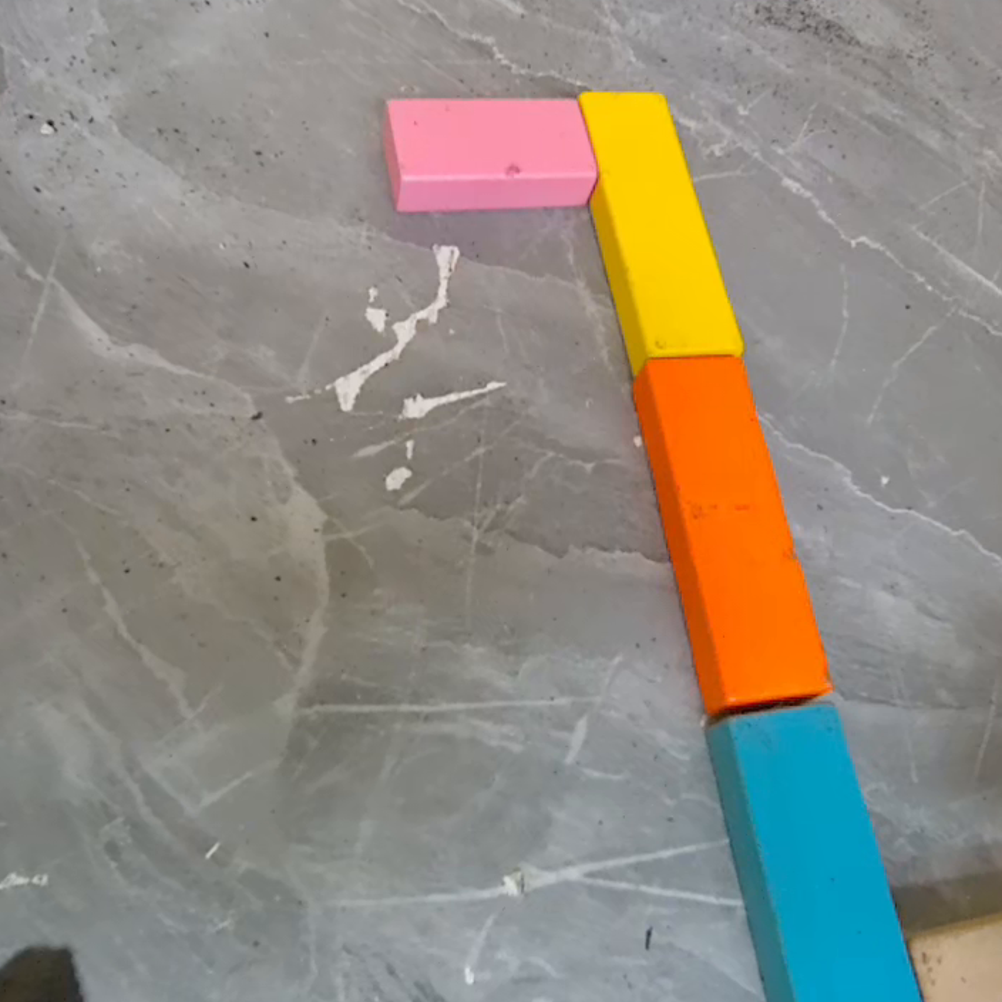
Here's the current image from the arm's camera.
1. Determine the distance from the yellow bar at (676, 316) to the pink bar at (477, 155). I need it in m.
Straight-line distance, the yellow bar at (676, 316) to the pink bar at (477, 155): 0.073m.
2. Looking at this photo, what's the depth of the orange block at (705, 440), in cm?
Looking through the camera, the orange block at (705, 440) is about 25.5cm away.
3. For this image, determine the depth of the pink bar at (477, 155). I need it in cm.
Looking through the camera, the pink bar at (477, 155) is about 27.8cm away.
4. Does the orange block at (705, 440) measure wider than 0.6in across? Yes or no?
Yes.
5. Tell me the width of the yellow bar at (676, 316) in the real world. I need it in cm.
The span of the yellow bar at (676, 316) from edge to edge is 3.3cm.
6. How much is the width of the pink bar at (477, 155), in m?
Width-wise, the pink bar at (477, 155) comes in at 0.032m.
